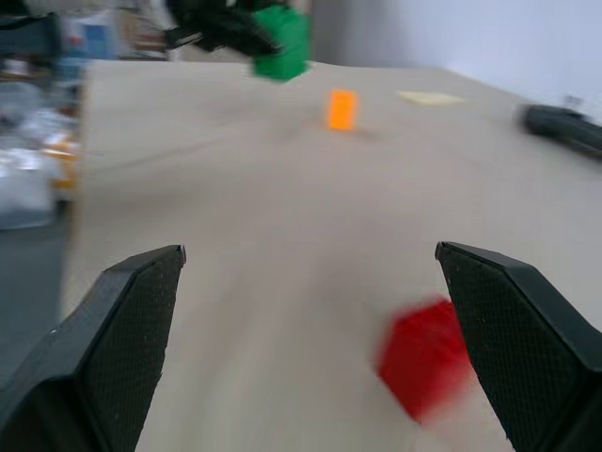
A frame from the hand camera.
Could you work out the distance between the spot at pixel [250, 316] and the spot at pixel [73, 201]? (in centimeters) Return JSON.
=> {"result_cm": 17.0}
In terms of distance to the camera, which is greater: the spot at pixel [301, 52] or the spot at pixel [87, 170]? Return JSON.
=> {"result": "spot at pixel [301, 52]"}
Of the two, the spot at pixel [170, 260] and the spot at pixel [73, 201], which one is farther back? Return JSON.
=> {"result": "spot at pixel [73, 201]"}
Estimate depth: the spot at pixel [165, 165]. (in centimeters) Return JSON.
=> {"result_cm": 33.1}
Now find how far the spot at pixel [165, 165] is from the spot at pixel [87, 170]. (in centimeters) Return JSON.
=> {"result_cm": 6.2}
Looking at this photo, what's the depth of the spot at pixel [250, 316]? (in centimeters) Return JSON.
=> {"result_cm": 19.6}
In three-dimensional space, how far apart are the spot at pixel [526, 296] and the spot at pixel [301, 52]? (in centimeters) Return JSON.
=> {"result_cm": 34.1}
